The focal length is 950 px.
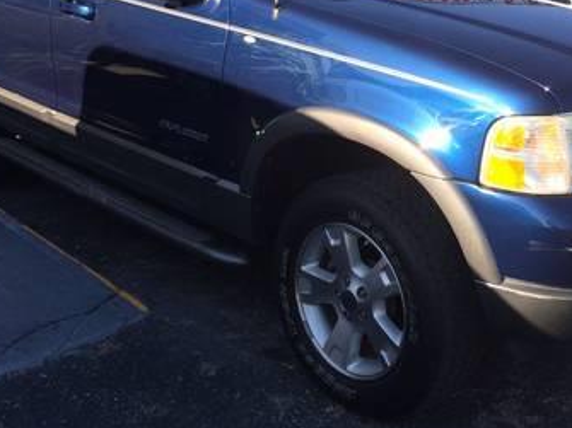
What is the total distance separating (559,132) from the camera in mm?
2606

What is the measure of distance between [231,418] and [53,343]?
0.80 metres

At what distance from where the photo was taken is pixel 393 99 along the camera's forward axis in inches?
112

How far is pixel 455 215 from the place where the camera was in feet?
8.90

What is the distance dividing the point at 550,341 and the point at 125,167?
6.49 feet

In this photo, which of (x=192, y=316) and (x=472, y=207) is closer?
(x=472, y=207)

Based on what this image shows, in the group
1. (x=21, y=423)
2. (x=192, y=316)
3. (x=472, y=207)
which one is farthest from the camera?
(x=192, y=316)

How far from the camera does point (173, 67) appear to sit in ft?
11.7

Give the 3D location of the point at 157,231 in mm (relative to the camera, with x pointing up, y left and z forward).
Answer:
(-64, 497, 3744)

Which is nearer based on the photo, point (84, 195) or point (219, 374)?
point (219, 374)

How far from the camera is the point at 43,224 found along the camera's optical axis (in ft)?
16.3

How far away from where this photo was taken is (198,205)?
3667 mm

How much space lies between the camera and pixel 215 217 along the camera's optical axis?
3.62 meters

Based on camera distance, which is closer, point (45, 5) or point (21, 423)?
point (21, 423)

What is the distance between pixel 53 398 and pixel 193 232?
799mm

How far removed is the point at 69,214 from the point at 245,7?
2181 mm

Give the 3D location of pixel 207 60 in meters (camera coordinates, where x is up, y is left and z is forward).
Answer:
(0.56, 0.29, 3.44)

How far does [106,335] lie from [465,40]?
5.82 feet

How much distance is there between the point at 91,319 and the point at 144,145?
2.33ft

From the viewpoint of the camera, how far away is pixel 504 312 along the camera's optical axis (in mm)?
2714

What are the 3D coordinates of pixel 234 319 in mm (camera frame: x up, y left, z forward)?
(-430, 208, 3947)

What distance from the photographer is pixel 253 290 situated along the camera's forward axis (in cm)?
424

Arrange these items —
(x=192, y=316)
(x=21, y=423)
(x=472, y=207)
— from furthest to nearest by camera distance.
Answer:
(x=192, y=316) > (x=21, y=423) > (x=472, y=207)
